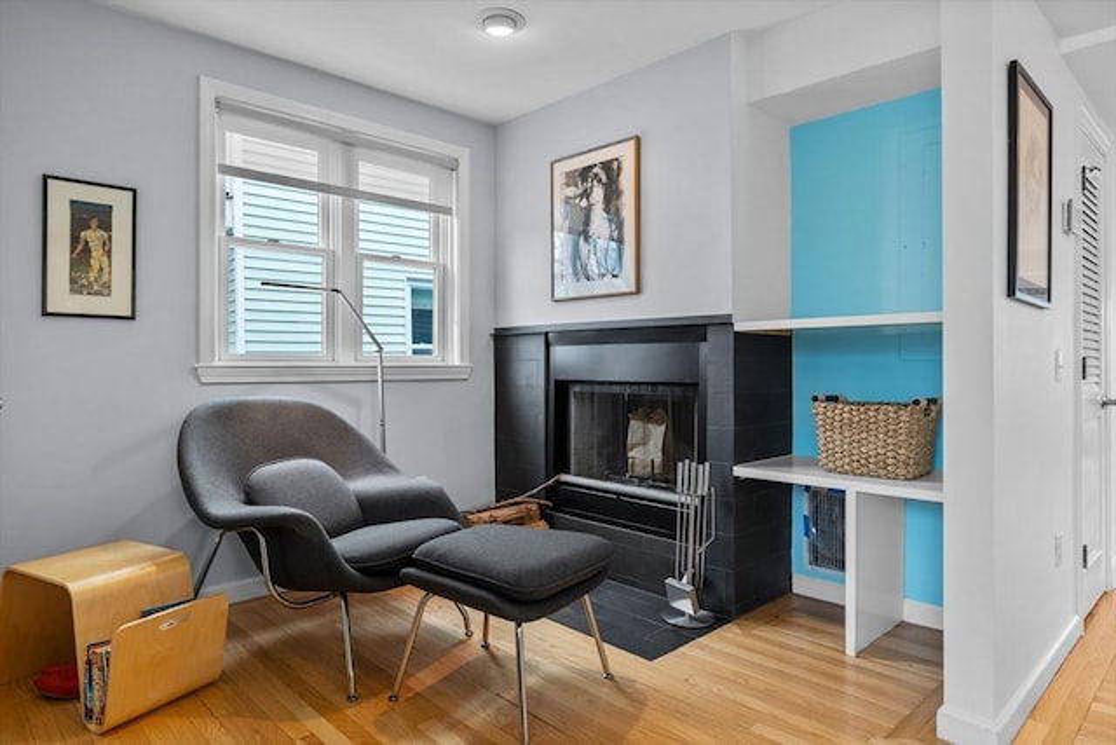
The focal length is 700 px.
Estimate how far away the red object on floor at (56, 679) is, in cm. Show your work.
Opposite edges: (34, 682), (78, 682)
True span ≈ 14.2 cm
Span in pixels = 78 - 34 = 44 px
Depth = focal length * true span / span in pixels = 700 * 14.2 / 44 = 225.9 cm
